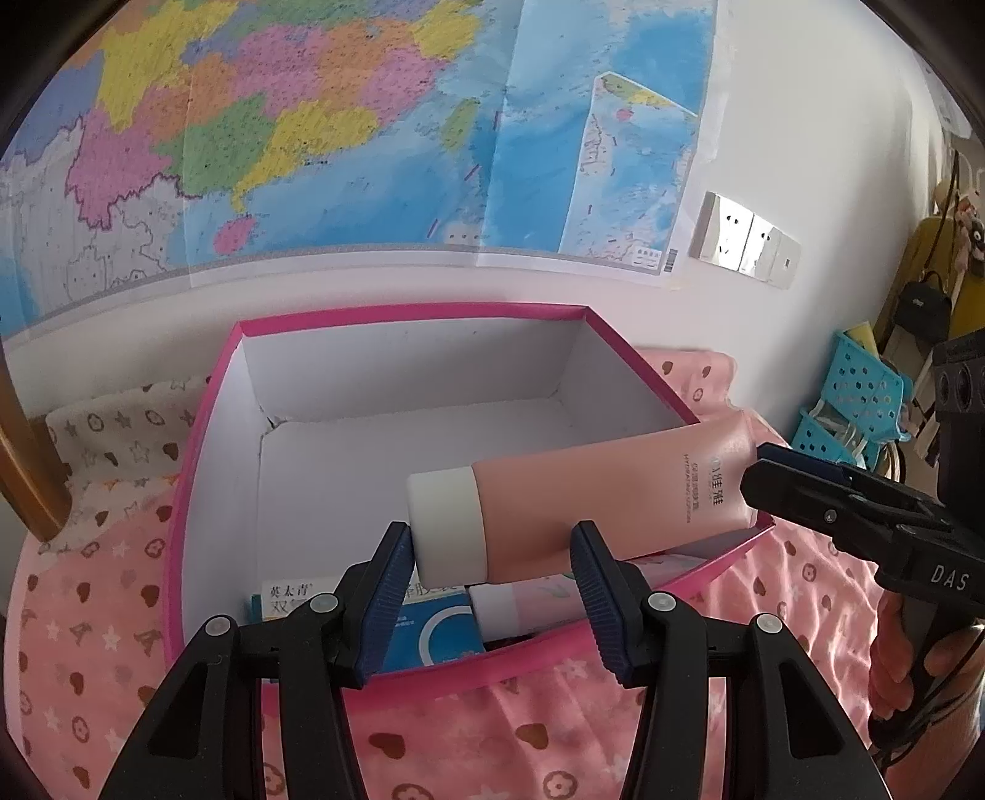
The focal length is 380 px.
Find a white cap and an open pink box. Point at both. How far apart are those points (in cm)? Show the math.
White cap: at (449, 527), depth ≈ 11.4 cm
Open pink box: at (405, 310), depth ≈ 26.8 cm
Offset across the image ≈ 13.2 cm
Depth offset = 26.8 - 11.4 = 15.4 cm
Total distance = √(offset across the image² + depth offset²) = √(13.2² + 15.4²) = 20.3 cm
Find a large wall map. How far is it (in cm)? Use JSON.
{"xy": [345, 135], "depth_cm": 19.1}
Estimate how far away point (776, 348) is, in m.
0.519
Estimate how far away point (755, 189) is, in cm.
30.8
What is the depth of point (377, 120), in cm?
19.1
